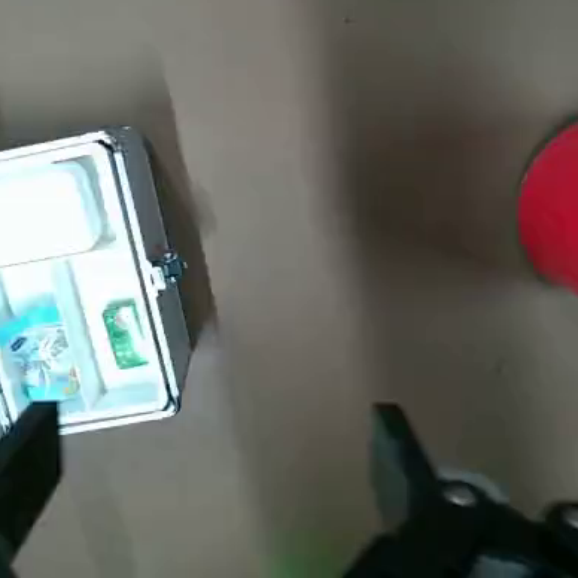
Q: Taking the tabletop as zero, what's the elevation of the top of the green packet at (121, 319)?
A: 98 millimeters
